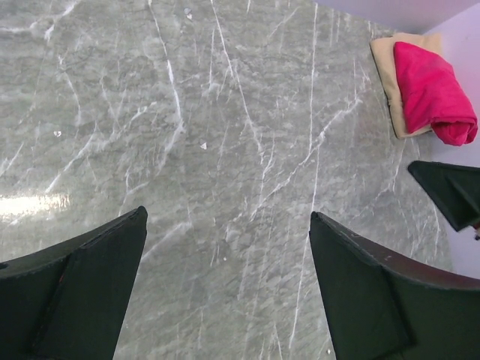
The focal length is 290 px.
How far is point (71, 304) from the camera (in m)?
0.085
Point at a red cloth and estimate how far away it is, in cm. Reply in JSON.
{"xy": [433, 97], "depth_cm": 56.4}
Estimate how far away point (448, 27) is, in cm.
69.7
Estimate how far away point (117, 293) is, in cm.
11.6
